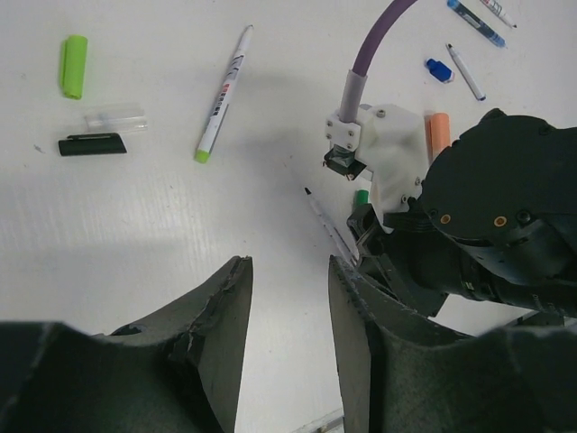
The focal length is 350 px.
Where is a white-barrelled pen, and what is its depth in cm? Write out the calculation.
Pixel: (455, 56)
Edge pixels: (447, 44), (483, 100)
Size in the image = sqrt((483 - 447)**2 + (100 - 44)**2) = 67 px
Physical size ~ 8.7 cm
Distance from the camera = focal length * physical size / size in the image = 350 * 8.7 / 67 = 45.4 cm
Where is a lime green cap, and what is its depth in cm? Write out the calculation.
Pixel: (75, 47)
Edge pixels: (69, 97), (76, 35)
Size in the image = sqrt((76 - 69)**2 + (97 - 35)**2) = 62 px
Physical size ~ 4.3 cm
Distance from the camera = focal length * physical size / size in the image = 350 * 4.3 / 62 = 24.3 cm
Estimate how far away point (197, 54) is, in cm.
28.7
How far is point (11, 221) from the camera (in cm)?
22.8
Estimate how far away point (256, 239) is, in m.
0.311
